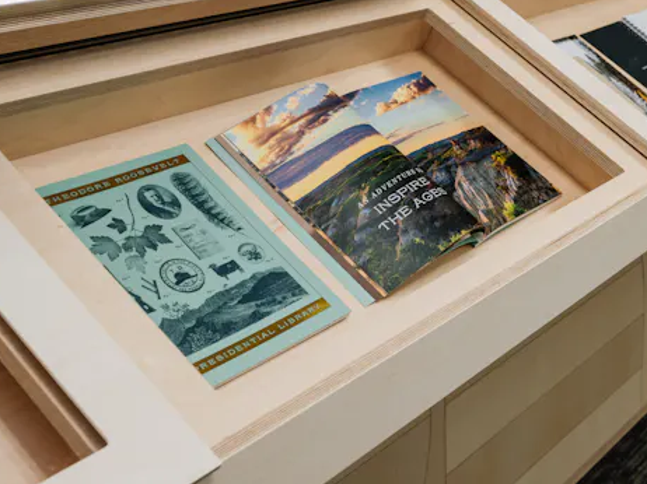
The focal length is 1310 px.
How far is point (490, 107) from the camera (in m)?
1.627
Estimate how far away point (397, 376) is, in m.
1.207
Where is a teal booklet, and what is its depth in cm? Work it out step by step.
Position in the image: (195, 260)
Endpoints: (80, 176), (301, 339)
Size in pixels = √((301 − 80)² + (339 − 176)²) = 275 px
True size ≈ 26.4 cm
Depth = focal length × true size / size in pixels = 1310 × 26.4 / 275 = 125.8 cm
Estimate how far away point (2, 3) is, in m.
1.234
